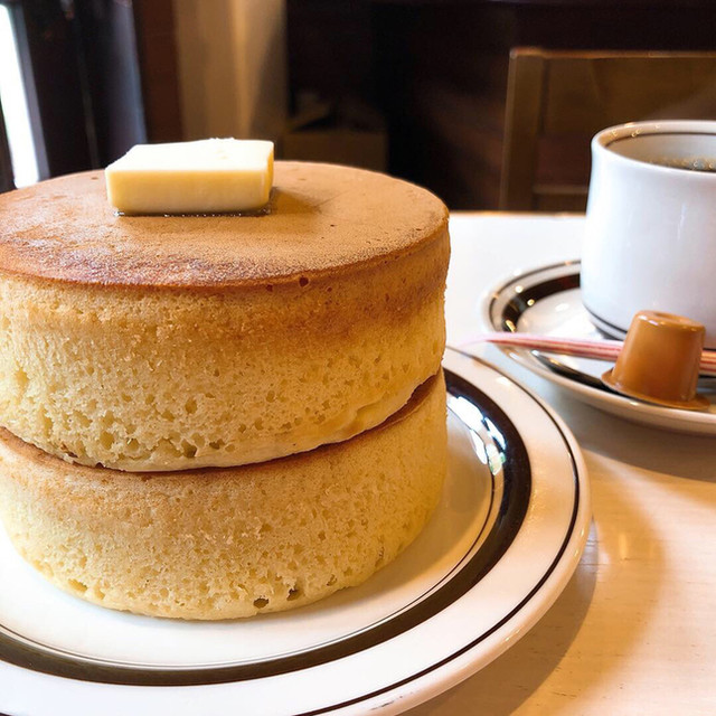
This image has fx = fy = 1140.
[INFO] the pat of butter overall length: 4 cm.
